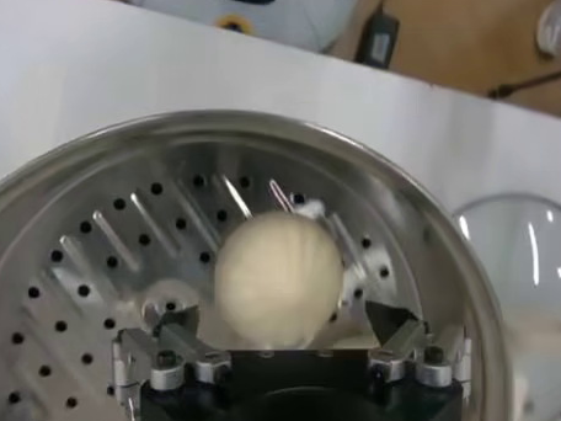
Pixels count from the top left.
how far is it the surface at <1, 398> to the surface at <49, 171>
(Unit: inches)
around 5.9 in

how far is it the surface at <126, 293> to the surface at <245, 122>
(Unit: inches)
around 5.1 in

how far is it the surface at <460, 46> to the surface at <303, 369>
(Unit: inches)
around 51.9 in

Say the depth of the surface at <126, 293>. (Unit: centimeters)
around 23.6 cm

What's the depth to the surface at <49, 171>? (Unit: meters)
around 0.165 m

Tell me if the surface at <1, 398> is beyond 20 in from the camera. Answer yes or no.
no

